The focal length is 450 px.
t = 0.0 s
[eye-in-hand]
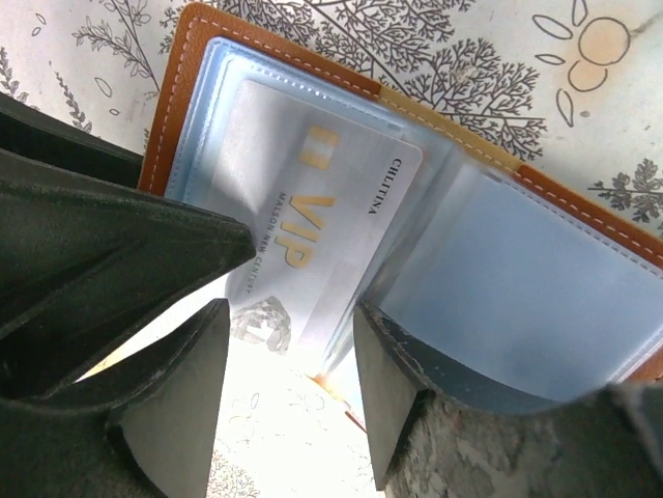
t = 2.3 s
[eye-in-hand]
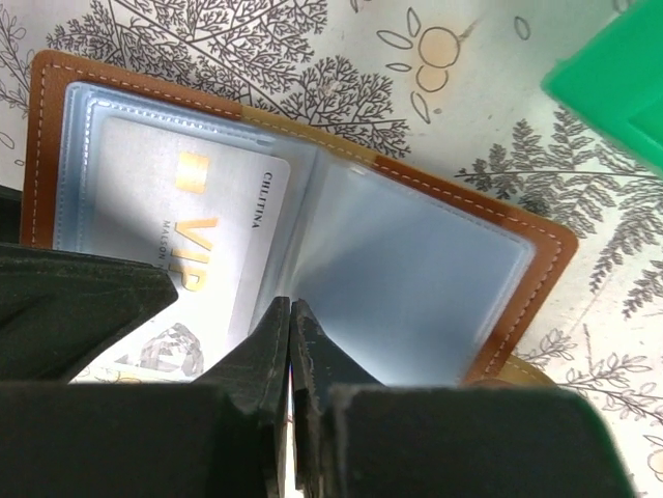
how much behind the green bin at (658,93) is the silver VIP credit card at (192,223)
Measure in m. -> 0.048 m
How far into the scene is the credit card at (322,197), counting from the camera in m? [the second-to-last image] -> 0.130 m
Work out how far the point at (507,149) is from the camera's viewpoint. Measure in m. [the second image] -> 0.129 m
